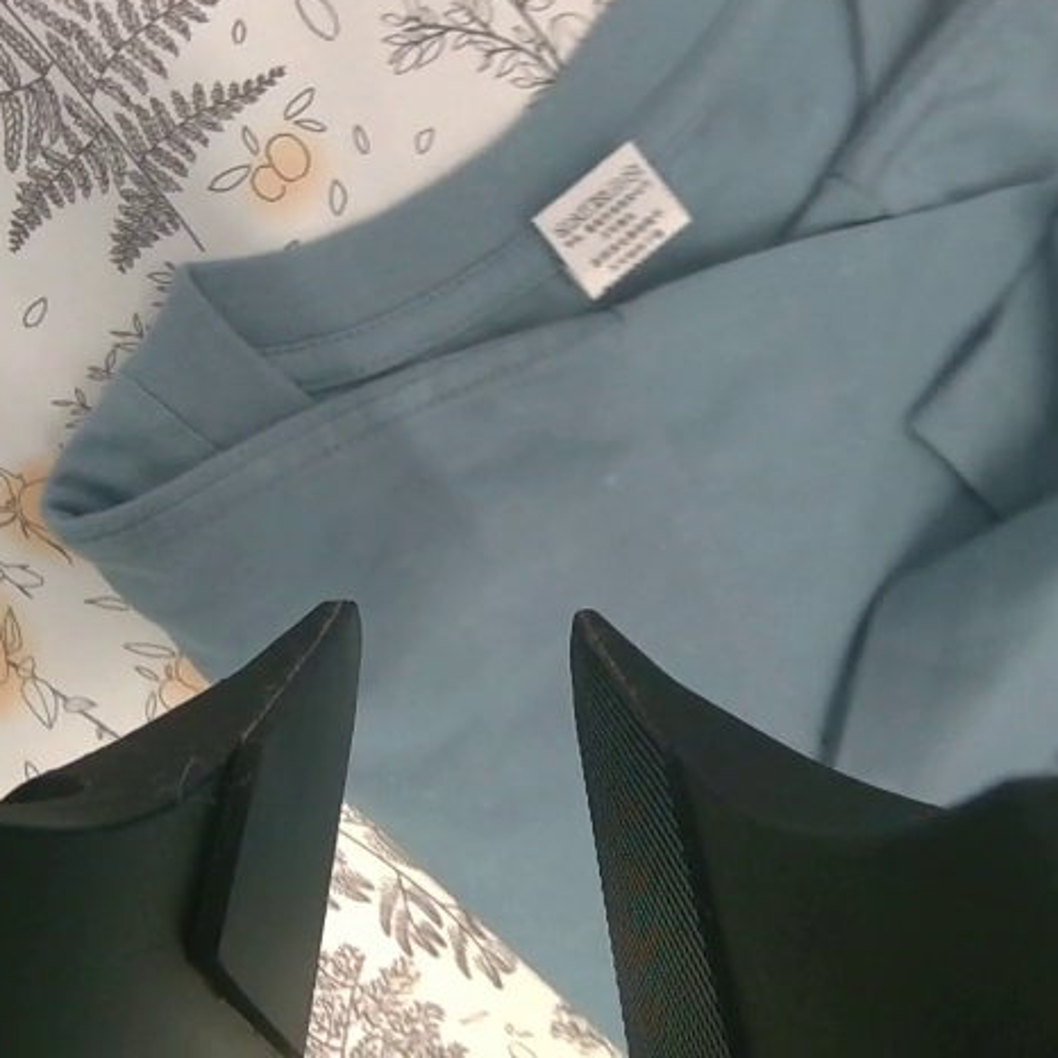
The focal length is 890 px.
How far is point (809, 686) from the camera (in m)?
0.235
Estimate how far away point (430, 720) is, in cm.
21.2
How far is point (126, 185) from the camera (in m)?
0.168
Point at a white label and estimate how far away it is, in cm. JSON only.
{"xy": [616, 216], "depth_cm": 18.0}
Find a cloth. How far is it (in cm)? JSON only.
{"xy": [870, 450], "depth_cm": 22.0}
